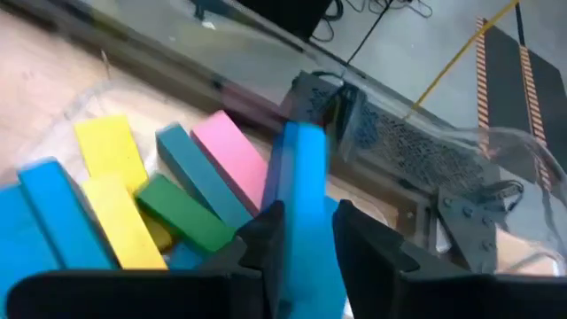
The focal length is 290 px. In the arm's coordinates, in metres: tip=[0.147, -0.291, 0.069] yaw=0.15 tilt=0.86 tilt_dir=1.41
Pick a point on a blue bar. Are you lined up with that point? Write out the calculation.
Blue bar: pixel (305, 191)
Going straight down, the gripper lands at: (302, 216)
Gap right in the image ≈ 0.002 m
Gap up in the image ≈ 0.011 m
Image right, in the arm's axes = (cos(yaw), sin(yaw)) = (cos(0.15), sin(0.15)) = (0.989, 0.149)
Image up, in the arm's axes = (-sin(yaw), cos(yaw)) = (-0.149, 0.989)
Move = gap right * image right + gap up * image up = 0.002 * (0.989, 0.149) + 0.011 * (-0.149, 0.989) = (0.000, 0.011) m
Goal = tip + move = (0.147, -0.291) + (0.000, 0.011) = (0.147, -0.280) m
Length of the move = sqrt(0.000^2 + 0.011^2) = 0.011 m
Lined up (within 0.02 m)? 0.011 < 0.02, so yes
